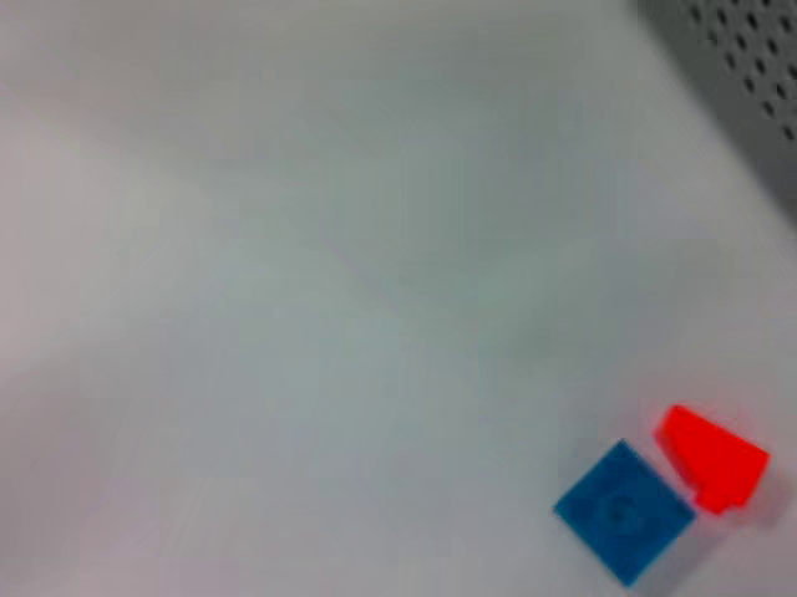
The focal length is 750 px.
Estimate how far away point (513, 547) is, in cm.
24.7
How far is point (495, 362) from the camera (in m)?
0.27
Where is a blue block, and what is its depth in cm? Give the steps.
Position in the image: (620, 509)
Endpoints: (590, 547), (659, 479)
Apparent size = √((659 - 590)² + (547 - 479)²) = 97 px
True size ≈ 3.1 cm
Depth = focal length · true size / apparent size = 750 · 3.1 / 97 = 24.0 cm
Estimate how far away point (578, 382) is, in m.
0.26
